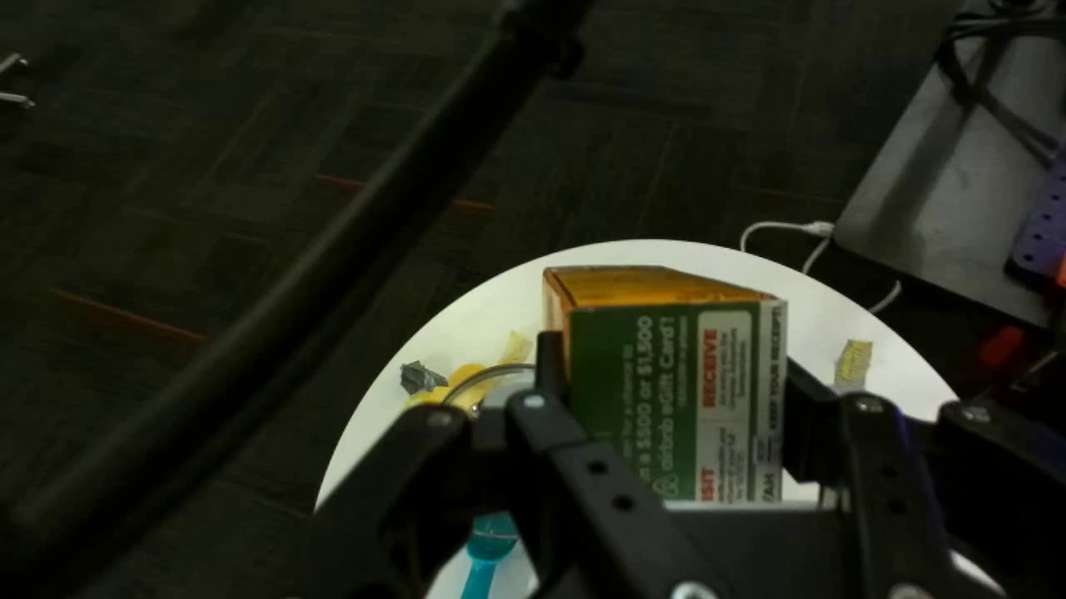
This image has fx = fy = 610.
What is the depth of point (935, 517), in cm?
8.7
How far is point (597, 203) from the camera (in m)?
1.651
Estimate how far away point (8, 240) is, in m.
2.042
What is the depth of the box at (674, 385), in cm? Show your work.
Actual size ≈ 4.8 cm
Edge pixels: (570, 385), (784, 385)
Apparent size = 784 − 570 = 214 px
Depth = focal length × actual size ÷ apparent size = 610 × 4.8 ÷ 214 = 13.7 cm
